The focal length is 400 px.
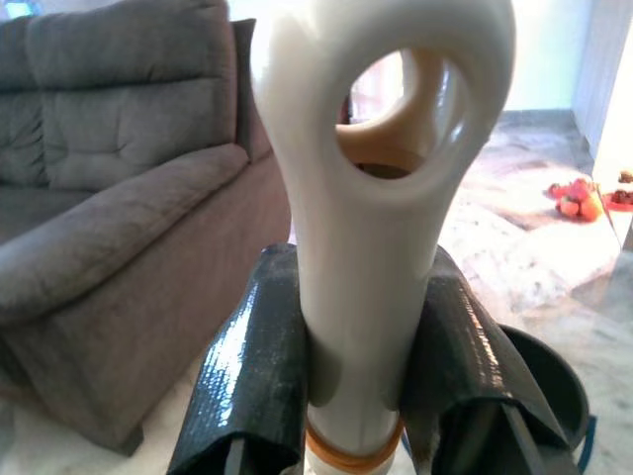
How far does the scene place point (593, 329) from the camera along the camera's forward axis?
107.9 centimetres

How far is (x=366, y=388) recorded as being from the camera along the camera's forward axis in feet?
0.232

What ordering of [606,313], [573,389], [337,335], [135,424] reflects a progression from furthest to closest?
1. [606,313]
2. [135,424]
3. [573,389]
4. [337,335]

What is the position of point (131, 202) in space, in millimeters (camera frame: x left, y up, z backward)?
(394, 68, -836)

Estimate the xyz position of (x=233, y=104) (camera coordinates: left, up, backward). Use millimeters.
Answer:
(234, 350, -1083)

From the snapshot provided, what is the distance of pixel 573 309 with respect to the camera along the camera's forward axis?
45.46 inches

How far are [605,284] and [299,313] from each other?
145.6 centimetres

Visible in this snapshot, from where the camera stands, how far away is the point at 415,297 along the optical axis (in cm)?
6.2

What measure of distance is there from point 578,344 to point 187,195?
1041 mm

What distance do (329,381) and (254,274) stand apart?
2.4 centimetres

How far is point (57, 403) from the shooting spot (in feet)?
2.750

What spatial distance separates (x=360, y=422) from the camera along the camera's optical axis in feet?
0.255

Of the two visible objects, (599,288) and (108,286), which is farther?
(599,288)

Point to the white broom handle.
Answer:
(366, 198)

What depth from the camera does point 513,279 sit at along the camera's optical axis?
4.265 feet

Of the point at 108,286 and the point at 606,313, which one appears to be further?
the point at 606,313

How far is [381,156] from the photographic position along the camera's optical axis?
0.065 metres

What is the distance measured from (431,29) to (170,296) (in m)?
0.904
